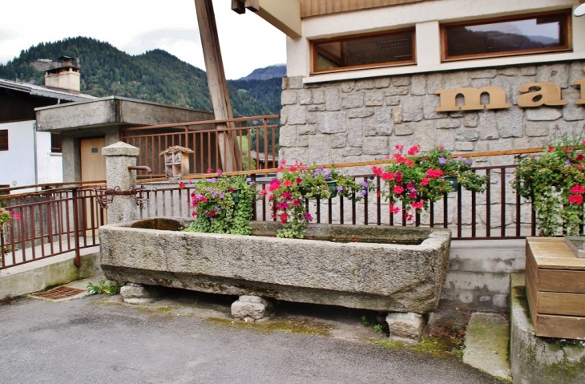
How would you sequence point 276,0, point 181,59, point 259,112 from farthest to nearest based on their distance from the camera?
point 181,59 > point 259,112 > point 276,0

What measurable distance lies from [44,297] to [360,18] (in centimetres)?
525

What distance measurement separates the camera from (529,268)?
10.8 ft

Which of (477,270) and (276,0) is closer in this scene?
(477,270)

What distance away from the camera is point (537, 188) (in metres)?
3.62

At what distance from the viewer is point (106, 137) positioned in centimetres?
887

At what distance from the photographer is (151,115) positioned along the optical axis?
8914 mm

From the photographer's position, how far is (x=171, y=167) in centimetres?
655

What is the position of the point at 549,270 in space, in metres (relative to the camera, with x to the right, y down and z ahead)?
(1.48, 0.45, 2.70)

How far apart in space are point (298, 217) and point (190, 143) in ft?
19.0

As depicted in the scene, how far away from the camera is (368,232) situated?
4.54 metres

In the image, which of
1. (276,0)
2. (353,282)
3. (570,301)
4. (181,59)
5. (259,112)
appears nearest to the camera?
(570,301)

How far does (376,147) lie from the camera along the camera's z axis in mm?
6426

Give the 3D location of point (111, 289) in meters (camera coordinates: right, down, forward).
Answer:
(-1.96, 1.06, 5.09)

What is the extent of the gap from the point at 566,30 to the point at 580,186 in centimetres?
326

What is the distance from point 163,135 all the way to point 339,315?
6058mm

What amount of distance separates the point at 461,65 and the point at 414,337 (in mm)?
3807

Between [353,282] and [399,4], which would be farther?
[399,4]

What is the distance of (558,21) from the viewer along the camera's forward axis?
580 centimetres

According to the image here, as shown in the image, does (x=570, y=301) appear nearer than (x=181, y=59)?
Yes

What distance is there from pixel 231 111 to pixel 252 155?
0.89m

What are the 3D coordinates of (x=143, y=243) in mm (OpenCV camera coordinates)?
(-1429, 490, 4488)

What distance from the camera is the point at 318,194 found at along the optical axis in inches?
170
